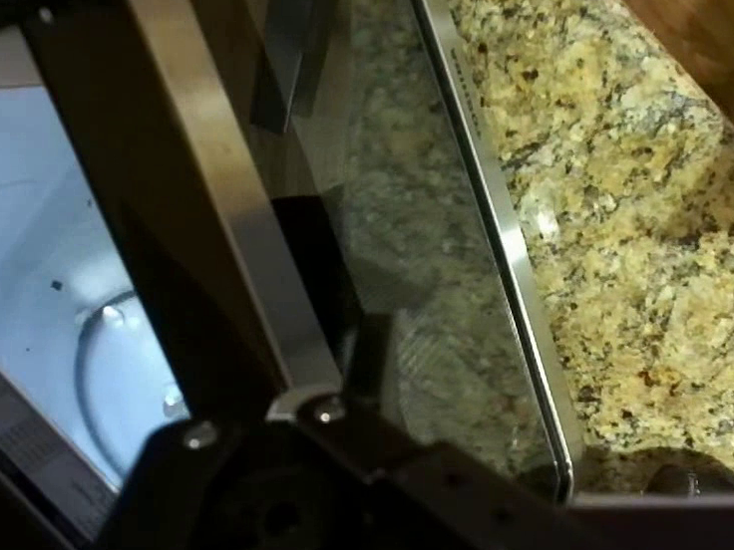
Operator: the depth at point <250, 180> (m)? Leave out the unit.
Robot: 0.19
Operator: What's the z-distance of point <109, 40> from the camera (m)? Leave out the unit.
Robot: 0.17
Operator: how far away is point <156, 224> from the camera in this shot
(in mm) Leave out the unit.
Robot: 181
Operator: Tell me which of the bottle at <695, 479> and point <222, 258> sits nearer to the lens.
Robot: point <222, 258>
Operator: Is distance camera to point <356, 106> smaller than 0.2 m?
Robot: no
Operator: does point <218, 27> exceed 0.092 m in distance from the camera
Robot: yes
